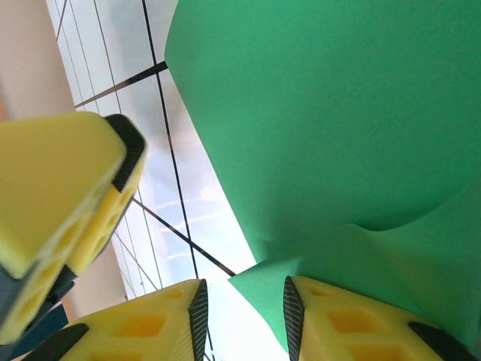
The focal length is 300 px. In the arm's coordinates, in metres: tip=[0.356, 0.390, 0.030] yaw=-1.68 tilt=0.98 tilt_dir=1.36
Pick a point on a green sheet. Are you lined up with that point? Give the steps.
Green sheet: pixel (334, 110)
Spot straight below the gripper: (284, 274)
Offset right in the picture ~ 0.014 m
Offset up in the picture ~ 0.056 m
Picture right, in the arm's axes = (cos(yaw), sin(yaw)) = (cos(-1.68), sin(-1.68)) = (-0.109, -0.994)
Picture up, in the arm's axes = (-sin(yaw), cos(yaw)) = (0.994, -0.109)
Move = offset right * picture right + offset up * picture up = 0.014 * (-0.109, -0.994) + 0.056 * (0.994, -0.109) = (0.054, -0.020) m
New position = tip + move = (0.356, 0.390) + (0.054, -0.020) = (0.410, 0.370) m
Distance to move = sqrt(0.054**2 + (-0.020)**2) = 0.058 m
Lined up (within 0.02 m)? 0.058 >= 0.02, so no
